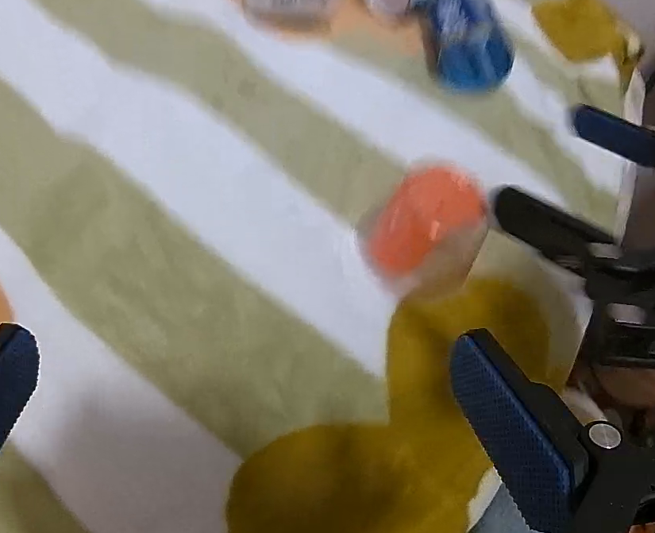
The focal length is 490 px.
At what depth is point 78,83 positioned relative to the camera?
275 mm

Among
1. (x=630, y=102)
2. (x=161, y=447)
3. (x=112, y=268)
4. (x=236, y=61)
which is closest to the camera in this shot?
(x=161, y=447)

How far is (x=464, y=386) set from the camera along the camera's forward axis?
4.32 inches

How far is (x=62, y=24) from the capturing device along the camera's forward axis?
0.948 ft

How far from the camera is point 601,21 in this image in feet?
1.612

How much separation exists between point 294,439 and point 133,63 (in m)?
0.262

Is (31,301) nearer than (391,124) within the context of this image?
Yes

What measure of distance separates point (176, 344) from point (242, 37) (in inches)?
9.39

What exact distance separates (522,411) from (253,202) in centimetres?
21.4

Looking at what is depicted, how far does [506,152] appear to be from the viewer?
13.67 inches

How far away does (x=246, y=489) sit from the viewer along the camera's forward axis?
0.201 meters

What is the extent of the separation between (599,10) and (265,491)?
0.647 m

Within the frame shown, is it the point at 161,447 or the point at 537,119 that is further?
the point at 537,119

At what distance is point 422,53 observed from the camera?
0.377 meters

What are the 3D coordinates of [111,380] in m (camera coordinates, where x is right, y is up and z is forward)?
(-0.097, -0.055, 0.205)

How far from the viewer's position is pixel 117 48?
0.976 feet

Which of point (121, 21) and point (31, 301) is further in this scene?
point (121, 21)

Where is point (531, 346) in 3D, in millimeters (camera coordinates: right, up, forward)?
(130, -52, 288)

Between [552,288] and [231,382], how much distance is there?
8.76 inches

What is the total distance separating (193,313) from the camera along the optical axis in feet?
0.761

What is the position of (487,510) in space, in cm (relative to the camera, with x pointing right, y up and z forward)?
(8.8, -12.8, 22.5)

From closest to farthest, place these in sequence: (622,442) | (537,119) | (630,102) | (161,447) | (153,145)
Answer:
(622,442), (161,447), (153,145), (537,119), (630,102)

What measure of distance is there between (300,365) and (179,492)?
3.30 inches
